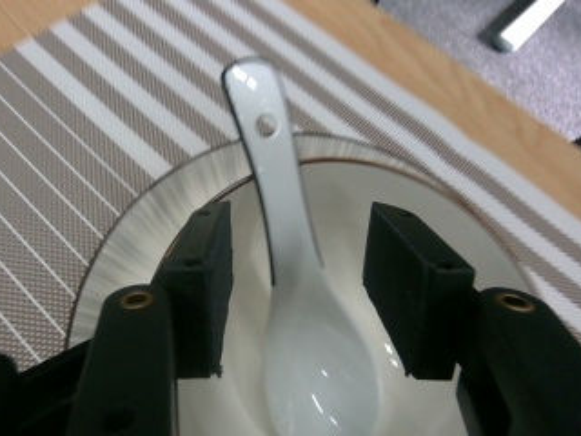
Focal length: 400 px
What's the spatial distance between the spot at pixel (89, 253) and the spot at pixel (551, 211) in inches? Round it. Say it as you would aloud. ten inches
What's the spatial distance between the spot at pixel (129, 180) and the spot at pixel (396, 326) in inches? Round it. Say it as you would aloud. six inches
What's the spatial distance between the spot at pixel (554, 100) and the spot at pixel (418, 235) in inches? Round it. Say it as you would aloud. fifty-three inches
